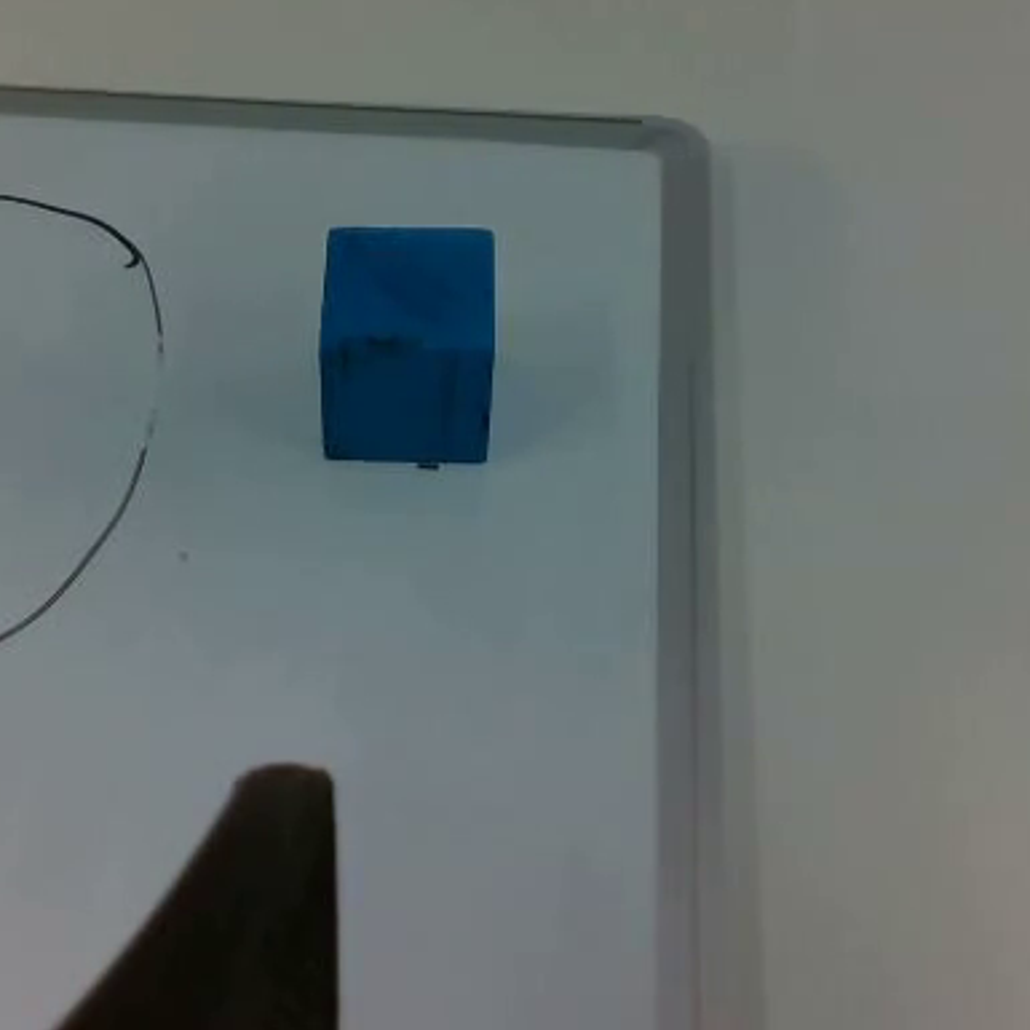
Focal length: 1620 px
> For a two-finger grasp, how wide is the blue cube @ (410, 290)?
approx. 4.9 cm
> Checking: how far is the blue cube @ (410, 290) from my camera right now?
approx. 46.6 cm
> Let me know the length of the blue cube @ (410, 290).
approx. 6.9 cm
